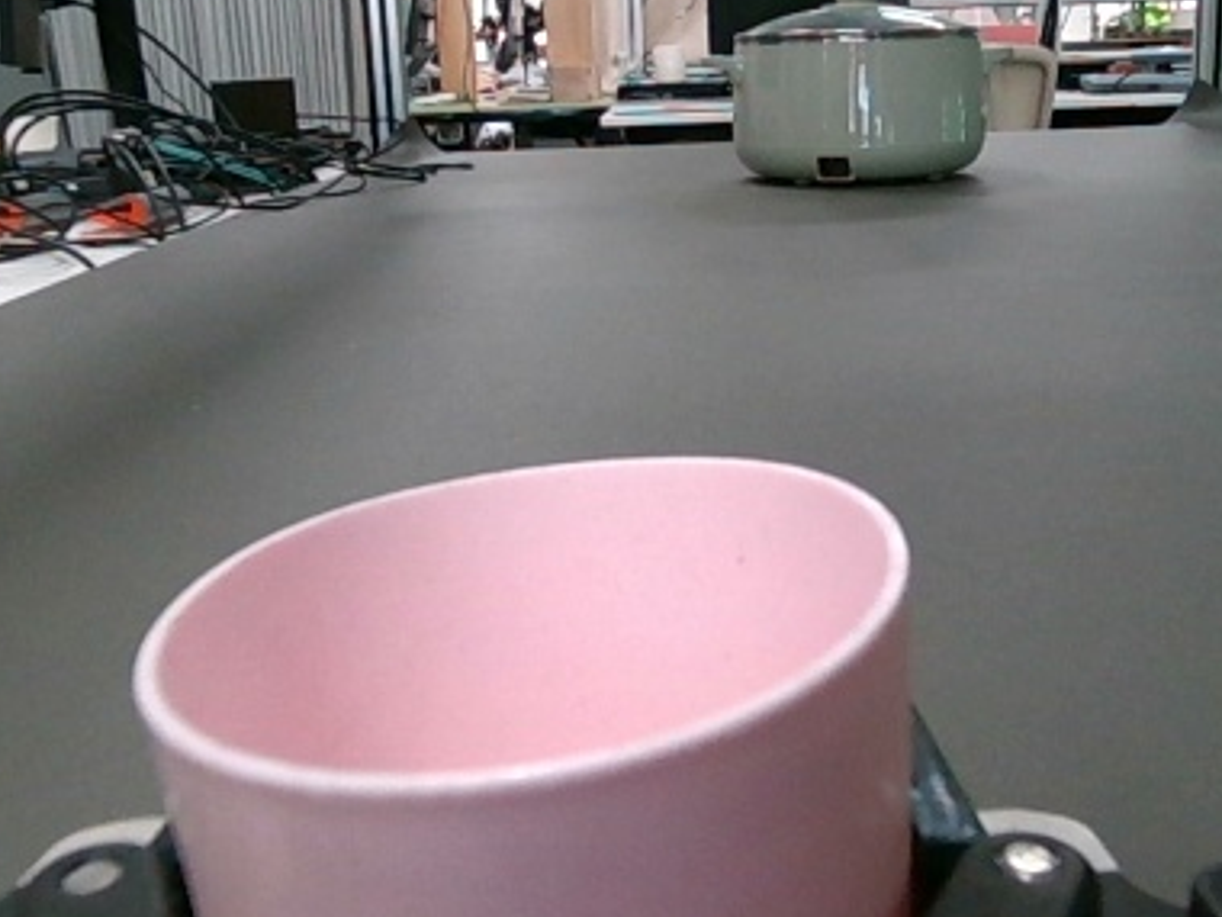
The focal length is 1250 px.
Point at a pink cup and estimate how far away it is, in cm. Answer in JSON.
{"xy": [406, 783], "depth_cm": 9.1}
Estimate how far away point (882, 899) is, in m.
0.109
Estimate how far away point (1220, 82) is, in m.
1.738
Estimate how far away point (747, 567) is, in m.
0.146
